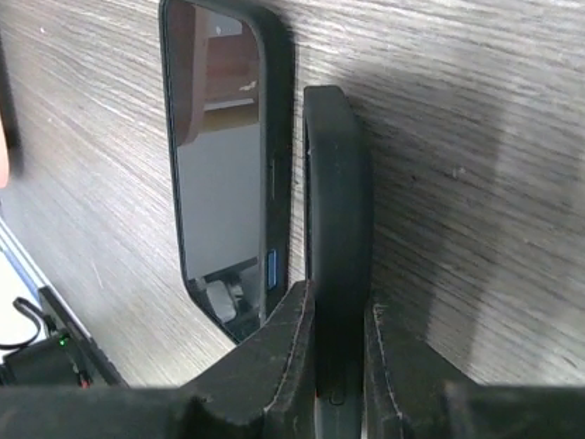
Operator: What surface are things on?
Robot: A grey wood-grain tabletop
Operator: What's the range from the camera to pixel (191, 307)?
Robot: Close to 32.4 cm.
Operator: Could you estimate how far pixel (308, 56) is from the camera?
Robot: Roughly 18.1 cm from the viewpoint.
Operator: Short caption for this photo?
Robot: Gripper holding a dark, slim object
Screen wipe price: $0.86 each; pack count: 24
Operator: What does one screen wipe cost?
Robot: $0.86
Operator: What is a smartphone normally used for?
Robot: Calls, messages and apps
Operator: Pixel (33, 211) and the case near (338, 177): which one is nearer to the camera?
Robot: The case near (338, 177) is in front.
